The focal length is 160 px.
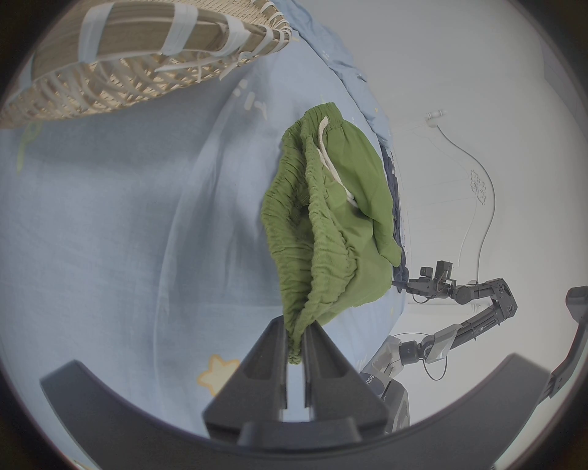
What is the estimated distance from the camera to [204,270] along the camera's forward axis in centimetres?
9.3

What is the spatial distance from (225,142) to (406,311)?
107.7 cm

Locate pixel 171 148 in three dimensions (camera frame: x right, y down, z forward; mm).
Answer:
(-80, -57, 80)

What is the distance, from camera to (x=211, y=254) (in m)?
0.10

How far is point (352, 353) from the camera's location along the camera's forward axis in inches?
9.25

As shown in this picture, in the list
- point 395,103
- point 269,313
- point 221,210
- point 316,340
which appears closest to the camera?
point 316,340

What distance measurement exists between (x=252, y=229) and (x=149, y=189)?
0.08 m

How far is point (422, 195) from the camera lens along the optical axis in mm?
846

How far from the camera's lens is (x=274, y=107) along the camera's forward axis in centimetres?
15.6

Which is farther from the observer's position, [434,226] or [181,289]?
[434,226]

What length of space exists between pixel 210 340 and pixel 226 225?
0.08 metres

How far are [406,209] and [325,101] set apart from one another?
0.94 m

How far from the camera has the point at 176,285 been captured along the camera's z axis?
7.9 centimetres

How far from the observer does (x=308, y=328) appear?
7.5 cm

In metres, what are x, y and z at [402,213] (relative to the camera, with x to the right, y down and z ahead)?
(0.726, -0.150, 0.929)

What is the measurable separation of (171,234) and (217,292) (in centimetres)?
4.8

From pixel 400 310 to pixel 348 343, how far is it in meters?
0.65

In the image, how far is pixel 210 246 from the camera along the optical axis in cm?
9.9

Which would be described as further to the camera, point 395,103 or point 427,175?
point 395,103

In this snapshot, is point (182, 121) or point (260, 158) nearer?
point (182, 121)

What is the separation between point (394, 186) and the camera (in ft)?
2.56

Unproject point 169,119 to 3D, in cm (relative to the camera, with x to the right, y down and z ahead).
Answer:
(-8.6, -8.0, 7.7)

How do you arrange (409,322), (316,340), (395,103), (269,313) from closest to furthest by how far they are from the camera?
(316,340)
(269,313)
(409,322)
(395,103)
